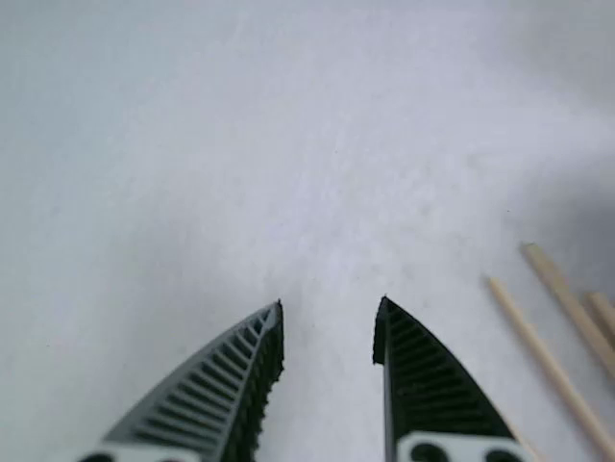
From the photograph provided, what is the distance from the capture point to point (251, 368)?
99 millimetres

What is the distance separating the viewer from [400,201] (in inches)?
8.58

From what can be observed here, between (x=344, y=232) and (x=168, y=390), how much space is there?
13.7 centimetres

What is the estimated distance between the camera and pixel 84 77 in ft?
1.032

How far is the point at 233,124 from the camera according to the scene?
0.264m

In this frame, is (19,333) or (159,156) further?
(159,156)

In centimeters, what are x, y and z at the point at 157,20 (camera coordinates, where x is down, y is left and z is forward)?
(-15.9, 11.5, 32.9)

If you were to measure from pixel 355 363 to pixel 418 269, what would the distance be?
0.051 m

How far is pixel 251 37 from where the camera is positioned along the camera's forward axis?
0.299 metres

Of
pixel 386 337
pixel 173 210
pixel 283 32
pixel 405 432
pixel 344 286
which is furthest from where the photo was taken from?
pixel 283 32

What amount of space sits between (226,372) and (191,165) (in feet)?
0.591

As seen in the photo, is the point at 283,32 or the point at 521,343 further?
the point at 283,32

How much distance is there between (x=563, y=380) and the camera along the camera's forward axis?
0.549ft

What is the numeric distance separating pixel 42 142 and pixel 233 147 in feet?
0.448

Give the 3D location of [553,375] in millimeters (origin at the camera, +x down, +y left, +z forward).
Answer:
(56, -96, 170)

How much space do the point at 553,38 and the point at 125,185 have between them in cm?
26.2

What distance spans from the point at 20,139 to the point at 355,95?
0.228 metres

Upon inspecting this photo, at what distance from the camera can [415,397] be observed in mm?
92

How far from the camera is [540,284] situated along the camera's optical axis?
18.7cm

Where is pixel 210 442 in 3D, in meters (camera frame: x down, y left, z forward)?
(0.038, 0.018, 0.078)

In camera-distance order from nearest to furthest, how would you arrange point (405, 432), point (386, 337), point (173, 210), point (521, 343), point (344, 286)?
1. point (405, 432)
2. point (386, 337)
3. point (521, 343)
4. point (344, 286)
5. point (173, 210)

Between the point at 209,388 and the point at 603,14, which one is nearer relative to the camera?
the point at 209,388

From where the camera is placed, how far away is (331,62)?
27.4 cm
